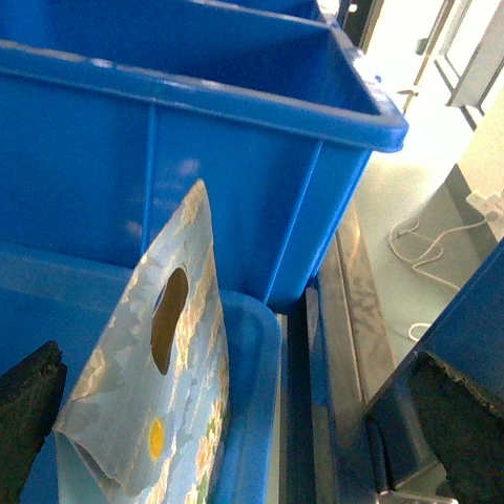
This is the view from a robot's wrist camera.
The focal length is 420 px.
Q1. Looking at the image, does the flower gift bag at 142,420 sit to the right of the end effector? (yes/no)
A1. No.

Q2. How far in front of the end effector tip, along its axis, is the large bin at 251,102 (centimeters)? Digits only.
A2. 17

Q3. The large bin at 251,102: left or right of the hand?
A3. right

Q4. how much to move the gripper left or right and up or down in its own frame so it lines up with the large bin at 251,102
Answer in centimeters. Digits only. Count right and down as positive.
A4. [2, -3]

